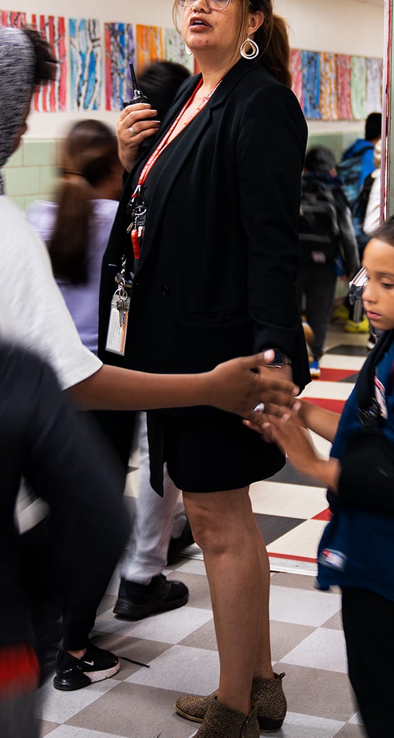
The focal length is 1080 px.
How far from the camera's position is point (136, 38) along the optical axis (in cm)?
741

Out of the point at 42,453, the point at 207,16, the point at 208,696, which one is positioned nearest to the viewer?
the point at 42,453

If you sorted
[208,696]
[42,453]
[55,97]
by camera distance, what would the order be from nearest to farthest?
[42,453]
[208,696]
[55,97]

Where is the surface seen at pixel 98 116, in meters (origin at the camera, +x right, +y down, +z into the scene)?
(-0.65, -1.68, 7.12)

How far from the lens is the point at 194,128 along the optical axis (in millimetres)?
2209

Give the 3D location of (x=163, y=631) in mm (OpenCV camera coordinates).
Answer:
(-94, 737, 3075)

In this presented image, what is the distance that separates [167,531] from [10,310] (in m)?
1.98

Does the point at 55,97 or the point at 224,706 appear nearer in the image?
the point at 224,706

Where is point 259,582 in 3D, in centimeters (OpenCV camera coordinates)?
(13, 45, 230)

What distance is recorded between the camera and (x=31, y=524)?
122 cm

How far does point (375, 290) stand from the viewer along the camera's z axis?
6.36 feet

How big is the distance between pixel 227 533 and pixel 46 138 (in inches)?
186

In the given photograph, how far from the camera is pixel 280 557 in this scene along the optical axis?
3.63 metres

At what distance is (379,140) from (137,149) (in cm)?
677

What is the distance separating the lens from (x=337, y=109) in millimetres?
10811

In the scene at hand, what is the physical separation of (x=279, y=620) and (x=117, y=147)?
1.42 meters

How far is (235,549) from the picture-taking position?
2267mm

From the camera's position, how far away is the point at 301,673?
279cm

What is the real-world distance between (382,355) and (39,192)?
15.6 feet

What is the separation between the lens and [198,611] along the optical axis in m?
3.21

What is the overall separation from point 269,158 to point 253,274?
229mm

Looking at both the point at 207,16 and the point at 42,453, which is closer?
the point at 42,453

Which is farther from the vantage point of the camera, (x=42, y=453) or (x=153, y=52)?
(x=153, y=52)
